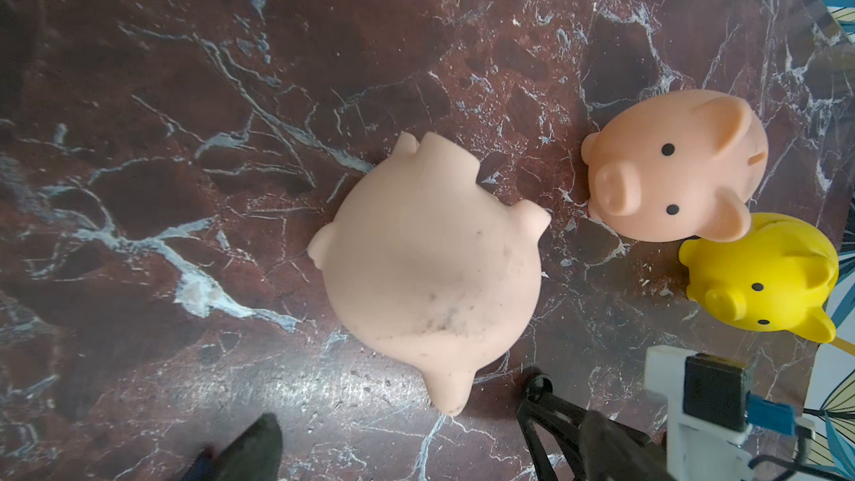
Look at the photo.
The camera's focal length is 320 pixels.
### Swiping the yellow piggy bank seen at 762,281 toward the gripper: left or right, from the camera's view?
left

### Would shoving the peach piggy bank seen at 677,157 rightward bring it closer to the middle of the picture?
no

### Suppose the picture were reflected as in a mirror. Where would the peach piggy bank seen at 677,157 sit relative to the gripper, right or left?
left

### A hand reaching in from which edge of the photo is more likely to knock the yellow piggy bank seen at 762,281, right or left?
right

